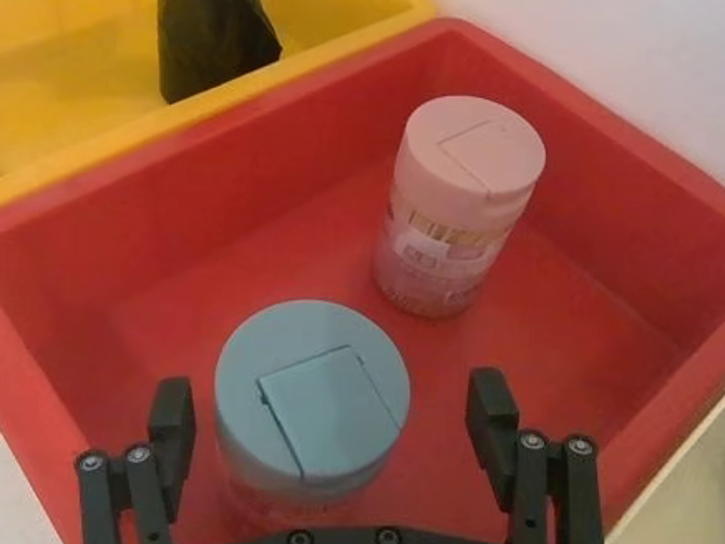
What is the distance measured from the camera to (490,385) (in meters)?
0.173

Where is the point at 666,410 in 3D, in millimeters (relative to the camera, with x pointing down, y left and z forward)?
(38, -83, 188)

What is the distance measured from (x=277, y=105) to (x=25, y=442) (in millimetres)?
146

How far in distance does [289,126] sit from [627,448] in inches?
6.37

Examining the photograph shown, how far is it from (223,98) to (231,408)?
0.428ft

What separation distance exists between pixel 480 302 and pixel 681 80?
0.379ft

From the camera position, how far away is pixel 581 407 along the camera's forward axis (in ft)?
0.863

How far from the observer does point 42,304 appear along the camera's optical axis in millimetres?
223

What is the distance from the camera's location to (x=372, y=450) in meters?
0.155

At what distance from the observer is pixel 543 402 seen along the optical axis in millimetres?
262

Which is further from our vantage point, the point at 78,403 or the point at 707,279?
the point at 707,279

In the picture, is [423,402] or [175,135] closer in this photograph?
[175,135]

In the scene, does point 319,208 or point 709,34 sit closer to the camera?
point 709,34

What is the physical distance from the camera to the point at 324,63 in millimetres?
261

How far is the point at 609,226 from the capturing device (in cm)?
28.2

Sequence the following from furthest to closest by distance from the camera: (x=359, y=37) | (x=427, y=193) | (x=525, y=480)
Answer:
(x=359, y=37)
(x=427, y=193)
(x=525, y=480)

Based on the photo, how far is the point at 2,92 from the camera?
1.039 ft

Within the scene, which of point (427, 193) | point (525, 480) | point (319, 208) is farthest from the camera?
point (319, 208)

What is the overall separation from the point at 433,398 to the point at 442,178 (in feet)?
0.294

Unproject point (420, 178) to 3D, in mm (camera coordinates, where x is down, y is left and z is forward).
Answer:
(-32, -19, 221)

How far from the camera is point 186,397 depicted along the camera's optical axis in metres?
0.164

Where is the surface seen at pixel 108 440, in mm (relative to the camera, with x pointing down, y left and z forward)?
(60, 90, 226)

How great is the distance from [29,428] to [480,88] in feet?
0.747
